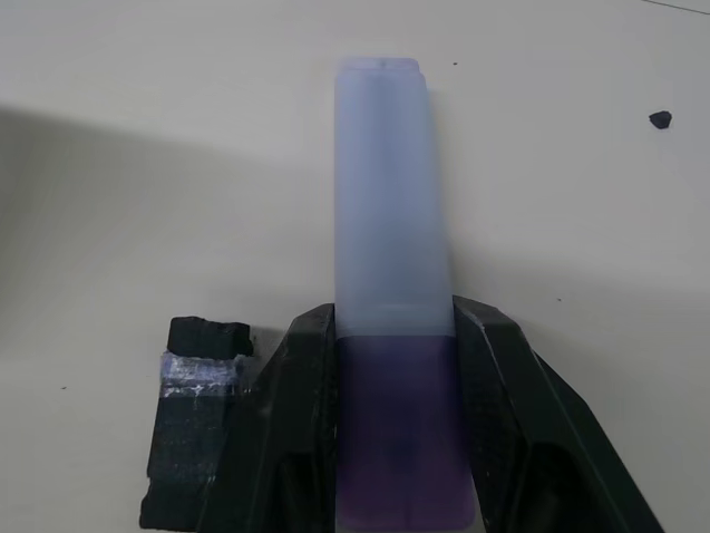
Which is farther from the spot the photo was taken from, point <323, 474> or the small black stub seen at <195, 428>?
small black stub seen at <195, 428>
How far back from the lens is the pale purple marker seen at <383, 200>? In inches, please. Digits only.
3.8
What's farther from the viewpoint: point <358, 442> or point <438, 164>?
point <438, 164>
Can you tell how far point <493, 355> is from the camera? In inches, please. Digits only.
2.7
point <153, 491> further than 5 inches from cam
no
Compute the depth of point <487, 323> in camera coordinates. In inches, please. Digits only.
3.0
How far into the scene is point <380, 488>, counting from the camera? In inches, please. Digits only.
3.1
